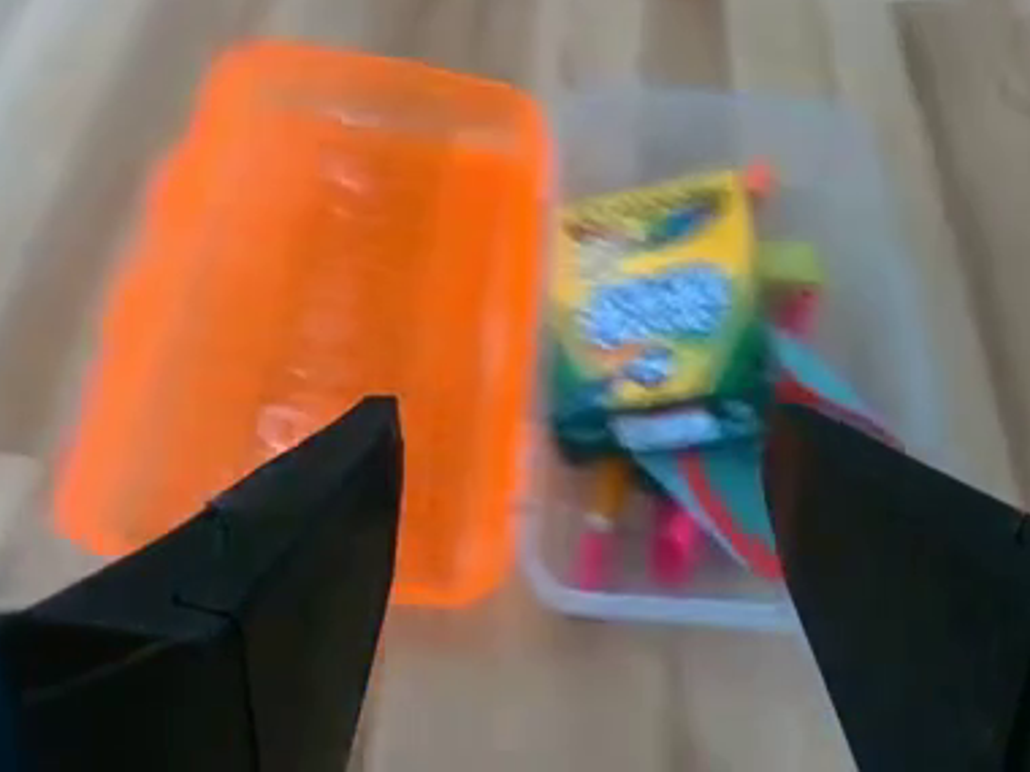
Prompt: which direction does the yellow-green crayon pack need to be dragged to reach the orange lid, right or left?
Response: Left.

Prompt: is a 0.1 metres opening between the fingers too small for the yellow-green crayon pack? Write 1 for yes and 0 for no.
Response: 0

